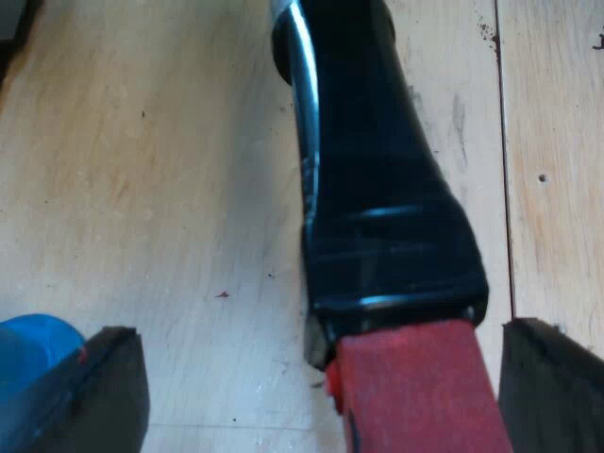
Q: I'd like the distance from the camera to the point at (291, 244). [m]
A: Roughly 0.256 m.
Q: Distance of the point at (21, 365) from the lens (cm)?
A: Looks like 20.3 cm.
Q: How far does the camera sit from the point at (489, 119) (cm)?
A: 27.8 cm or so.
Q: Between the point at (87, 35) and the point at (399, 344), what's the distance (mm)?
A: Estimated: 279 mm.
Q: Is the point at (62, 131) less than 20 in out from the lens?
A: Yes
